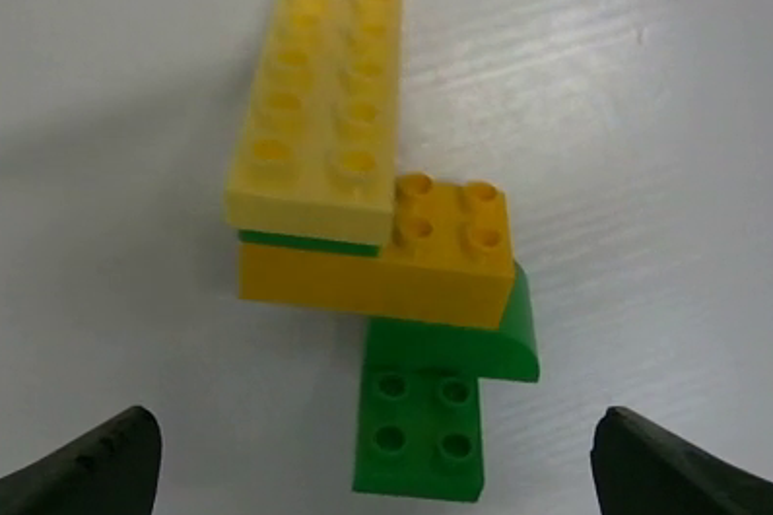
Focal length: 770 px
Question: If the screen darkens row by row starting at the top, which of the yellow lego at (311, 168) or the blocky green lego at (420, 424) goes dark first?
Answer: the yellow lego

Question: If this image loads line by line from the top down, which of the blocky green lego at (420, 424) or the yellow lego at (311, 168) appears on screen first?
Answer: the yellow lego

